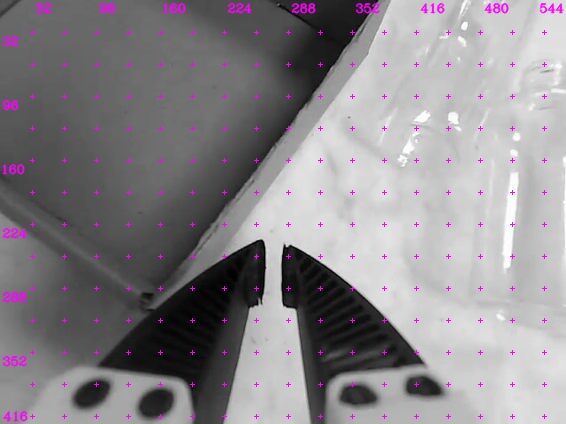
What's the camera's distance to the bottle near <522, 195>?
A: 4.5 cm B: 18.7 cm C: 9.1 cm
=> B
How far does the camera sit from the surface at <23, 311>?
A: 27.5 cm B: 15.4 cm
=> B
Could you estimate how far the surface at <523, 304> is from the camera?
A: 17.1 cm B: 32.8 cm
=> A
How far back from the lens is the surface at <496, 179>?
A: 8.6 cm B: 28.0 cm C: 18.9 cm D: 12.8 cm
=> C
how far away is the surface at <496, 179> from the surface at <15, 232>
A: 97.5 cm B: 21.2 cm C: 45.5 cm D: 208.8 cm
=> B
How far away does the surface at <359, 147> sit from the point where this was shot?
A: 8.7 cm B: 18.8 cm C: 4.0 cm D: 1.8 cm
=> B
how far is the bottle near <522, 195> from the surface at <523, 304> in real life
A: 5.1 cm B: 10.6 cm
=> A
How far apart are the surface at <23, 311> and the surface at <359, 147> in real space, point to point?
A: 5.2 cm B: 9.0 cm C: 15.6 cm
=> C
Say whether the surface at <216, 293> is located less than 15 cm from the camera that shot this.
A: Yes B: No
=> A
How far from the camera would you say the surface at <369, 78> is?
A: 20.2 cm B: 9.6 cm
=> A
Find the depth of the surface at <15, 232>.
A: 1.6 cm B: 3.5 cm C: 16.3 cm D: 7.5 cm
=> C
